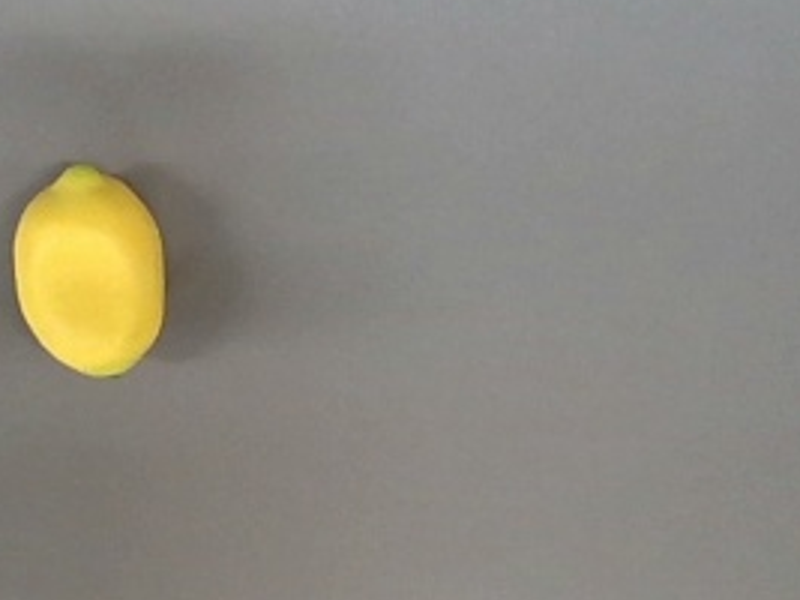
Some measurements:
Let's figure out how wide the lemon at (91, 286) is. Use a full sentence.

To grasp the lemon at (91, 286), the gripper must open about 0.060 m.

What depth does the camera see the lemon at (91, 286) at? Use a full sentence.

The camera's distance to the lemon at (91, 286) comes out to 0.476 m.

